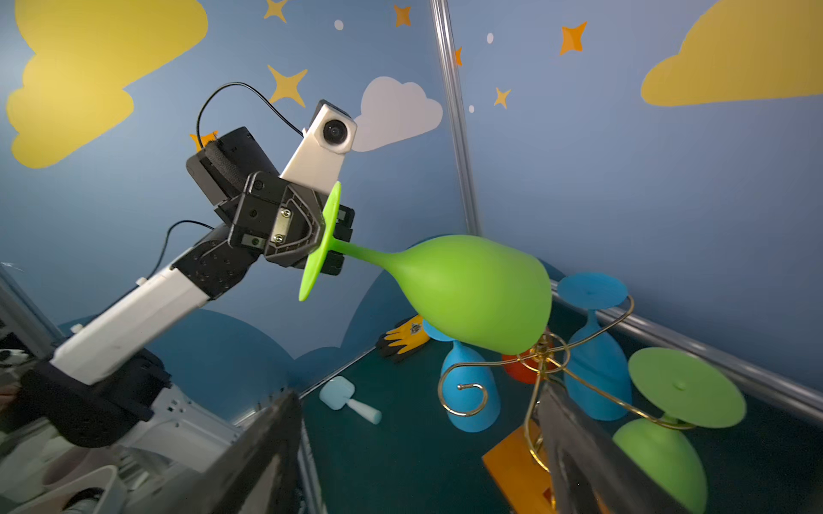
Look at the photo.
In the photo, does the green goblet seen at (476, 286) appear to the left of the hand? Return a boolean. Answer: False
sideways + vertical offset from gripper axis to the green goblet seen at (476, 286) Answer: 4.5 cm right / 3.2 cm down
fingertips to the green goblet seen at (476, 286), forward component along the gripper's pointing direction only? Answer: 10.2 cm
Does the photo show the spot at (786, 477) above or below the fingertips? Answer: Below
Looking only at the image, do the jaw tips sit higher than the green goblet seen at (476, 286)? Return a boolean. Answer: False
